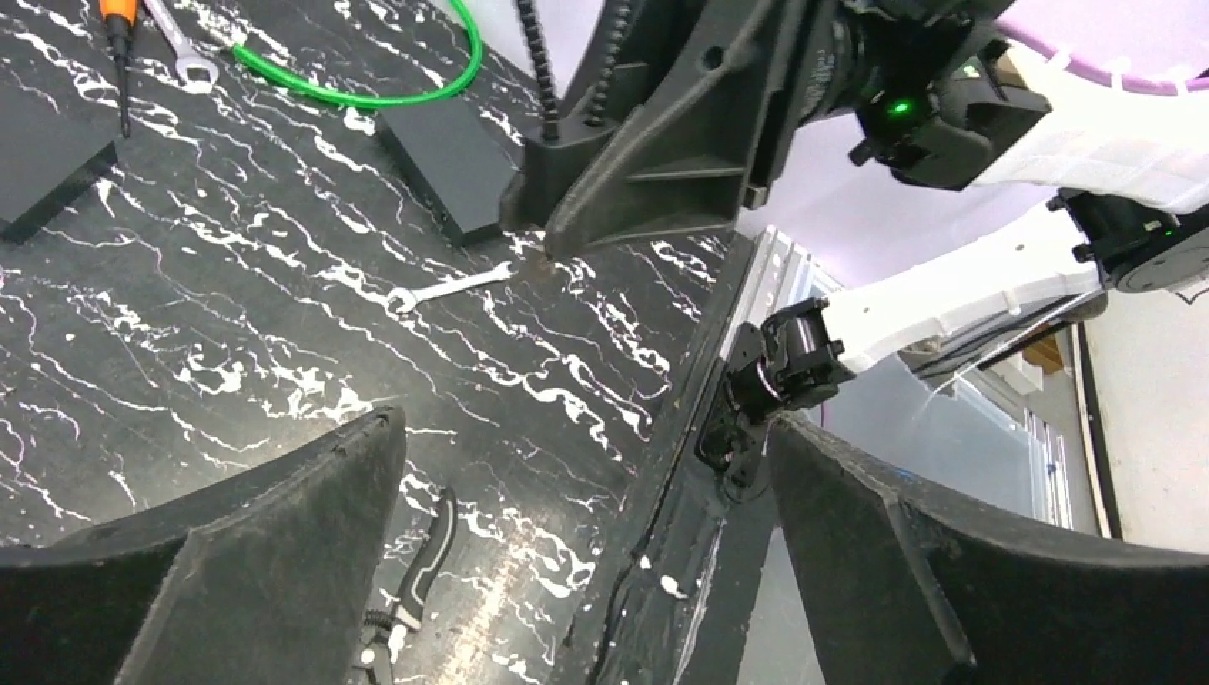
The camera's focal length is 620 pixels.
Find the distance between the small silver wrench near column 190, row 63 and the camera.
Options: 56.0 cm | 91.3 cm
56.0 cm
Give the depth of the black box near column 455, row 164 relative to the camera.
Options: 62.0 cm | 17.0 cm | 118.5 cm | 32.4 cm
62.0 cm
